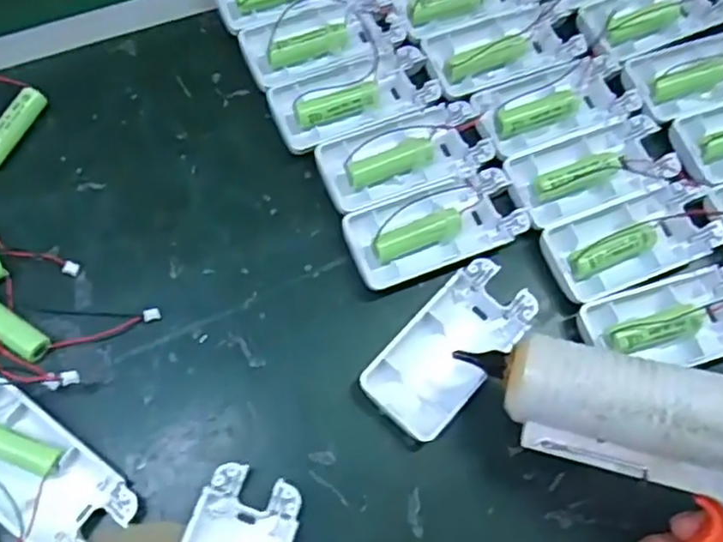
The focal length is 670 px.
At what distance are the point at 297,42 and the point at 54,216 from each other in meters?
0.17

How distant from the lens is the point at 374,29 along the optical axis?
1.308 ft

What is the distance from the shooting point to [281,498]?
30.3 centimetres

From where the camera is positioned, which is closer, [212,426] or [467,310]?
[212,426]

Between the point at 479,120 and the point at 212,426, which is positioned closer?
the point at 212,426

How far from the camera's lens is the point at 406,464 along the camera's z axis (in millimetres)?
324

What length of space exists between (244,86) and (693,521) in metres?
0.32

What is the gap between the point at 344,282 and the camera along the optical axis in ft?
1.17

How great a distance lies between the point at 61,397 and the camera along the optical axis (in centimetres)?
31.6

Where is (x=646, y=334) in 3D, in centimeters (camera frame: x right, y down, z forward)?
(14.2, 3.2, 34.4)

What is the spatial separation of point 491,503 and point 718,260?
19.1 centimetres

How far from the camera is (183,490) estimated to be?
0.31m

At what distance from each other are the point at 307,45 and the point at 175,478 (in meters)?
0.25

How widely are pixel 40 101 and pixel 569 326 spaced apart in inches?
12.57

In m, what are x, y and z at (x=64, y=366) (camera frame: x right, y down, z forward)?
(-0.148, 0.048, 0.323)

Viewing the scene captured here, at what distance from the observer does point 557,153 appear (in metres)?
0.39

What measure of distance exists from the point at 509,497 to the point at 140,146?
0.27 m

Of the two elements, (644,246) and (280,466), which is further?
(644,246)

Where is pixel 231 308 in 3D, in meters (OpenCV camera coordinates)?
(-0.068, 0.020, 0.345)

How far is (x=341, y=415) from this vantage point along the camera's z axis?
0.33 metres

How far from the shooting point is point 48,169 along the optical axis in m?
0.36
